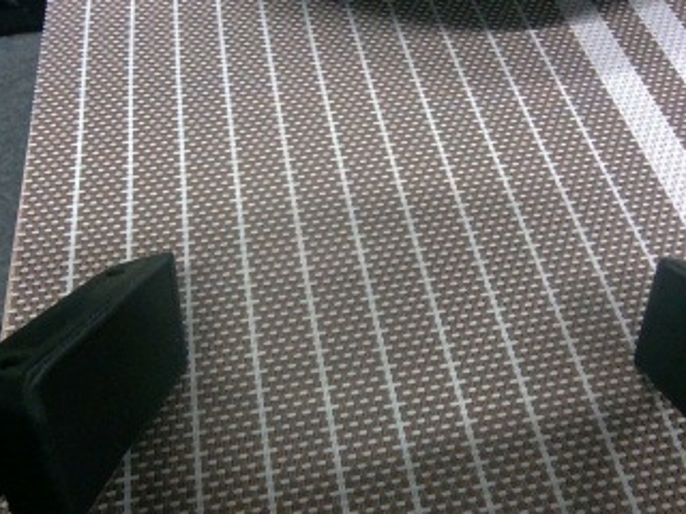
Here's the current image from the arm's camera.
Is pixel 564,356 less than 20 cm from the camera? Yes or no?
yes
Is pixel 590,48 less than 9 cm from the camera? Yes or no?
no
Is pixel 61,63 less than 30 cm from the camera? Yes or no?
yes
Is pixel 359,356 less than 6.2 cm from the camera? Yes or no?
no
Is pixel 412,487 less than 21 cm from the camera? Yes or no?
yes
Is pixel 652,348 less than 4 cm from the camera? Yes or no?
no
